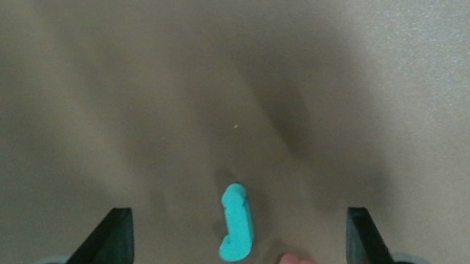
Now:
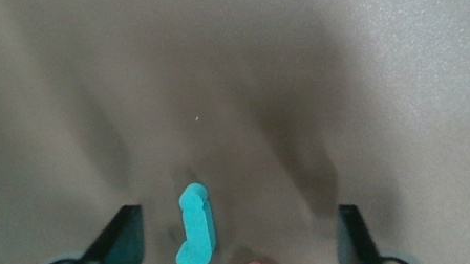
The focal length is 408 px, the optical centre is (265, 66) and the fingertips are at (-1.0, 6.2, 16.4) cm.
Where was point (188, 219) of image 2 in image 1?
[229, 215]
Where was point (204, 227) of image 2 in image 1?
[244, 222]
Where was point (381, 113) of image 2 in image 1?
[399, 119]
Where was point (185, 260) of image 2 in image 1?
[227, 252]
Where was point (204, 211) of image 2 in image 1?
[243, 208]
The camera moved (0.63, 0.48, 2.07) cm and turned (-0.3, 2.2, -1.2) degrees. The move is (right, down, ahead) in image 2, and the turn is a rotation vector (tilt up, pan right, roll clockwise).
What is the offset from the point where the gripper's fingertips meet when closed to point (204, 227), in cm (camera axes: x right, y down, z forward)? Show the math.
In image 1: (244, 222)
Lens distortion: small
Without the rotation = (244, 222) rotated by (0.3, -2.2, 1.2) degrees = (225, 219)
Parallax in x = 225 - 204 = 21 px
Pixels from centre = 225 - 265 = -40 px
Depth = (focal length · move right - pixels from centre · move ahead) / parallax = (408 · 0.63 - (-40) · 2.07) / 21 = (257.04 - (-82.8)) / 21 = 339.84 / 21 = 16.2 cm
Right of the camera = (x - centre x) · depth / focal length = (204 - 265) · 16.2 / 408 = -2.4 cm
Down from the camera = (y - centre y) · depth / focal length = (227 - 66) · 16.2 / 408 = 6.4 cm
Offset = (right, down, depth) - fingertips = (-2.4, 6.4, 16.2) - (-1.0, 6.2, 16.4) = (-1.4, 0.2, -0.2) cm
Between the fingers? yes
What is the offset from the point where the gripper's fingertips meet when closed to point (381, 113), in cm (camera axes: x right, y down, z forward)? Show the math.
In image 1: (399, 119)
Lens distortion: small
Without the rotation = (399, 119) rotated by (0.3, -2.2, 1.2) degrees = (381, 119)
Parallax in y = 119 - 113 = 6 px, too small to triangulate
Depth ≈ 15.2 cm
Right of the camera = (x - centre x) · depth / focal length = (381 - 265) · 15.2 / 408 = 4.3 cm
Down from the camera = (y - centre y) · depth / focal length = (113 - 66) · 15.2 / 408 = 1.8 cm
Offset = (right, down, depth) - fingertips = (4.3, 1.8, 15.2) - (-1.0, 6.2, 16.4) = (5.3, -4.4, -1.2) cm
Between the fingers? no
